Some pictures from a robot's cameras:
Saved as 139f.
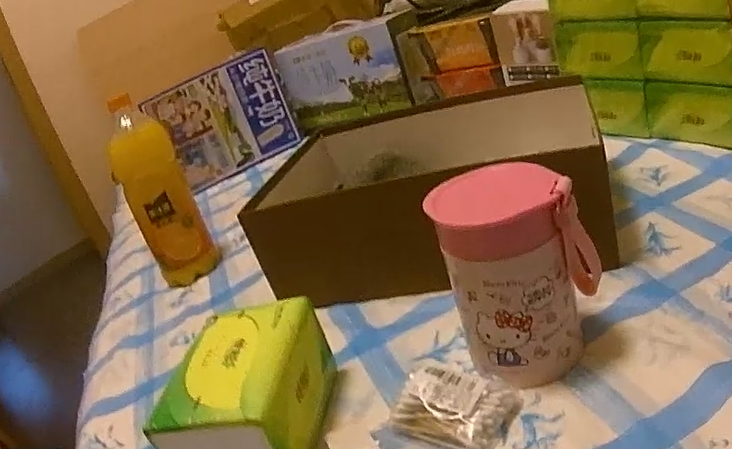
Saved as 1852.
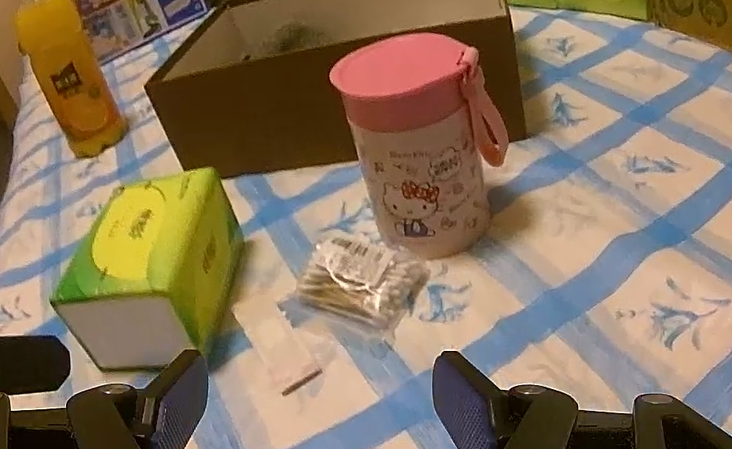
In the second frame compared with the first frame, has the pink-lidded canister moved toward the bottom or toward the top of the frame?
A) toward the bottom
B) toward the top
B

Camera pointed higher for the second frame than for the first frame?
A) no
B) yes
A

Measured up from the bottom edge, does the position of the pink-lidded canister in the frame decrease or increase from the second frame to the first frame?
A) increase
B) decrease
B

